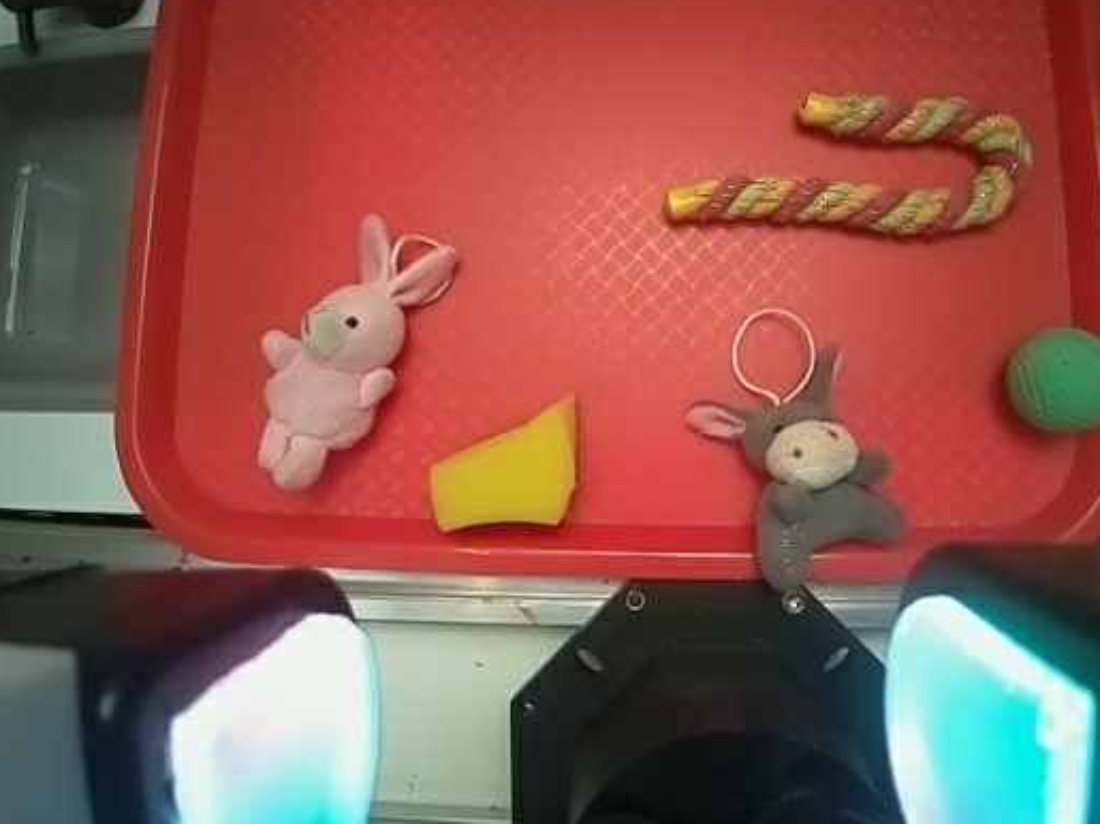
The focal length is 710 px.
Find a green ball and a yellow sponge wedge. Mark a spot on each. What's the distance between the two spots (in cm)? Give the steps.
Green ball: at (1064, 376), depth ≈ 25.0 cm
Yellow sponge wedge: at (511, 472), depth ≈ 26.2 cm
Offset in the image plane ≈ 20.6 cm
Depth offset = 26.2 - 25.0 = 1.2 cm
Total distance = √(offset in the image plane² + depth offset²) = √(20.6² + 1.2²) = 20.6 cm
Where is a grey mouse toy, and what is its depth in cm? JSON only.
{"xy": [814, 468], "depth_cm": 24.3}
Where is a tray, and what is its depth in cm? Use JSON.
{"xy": [601, 73], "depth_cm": 29.4}
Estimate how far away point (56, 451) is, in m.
0.29
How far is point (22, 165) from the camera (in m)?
0.30
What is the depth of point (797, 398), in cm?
27.6
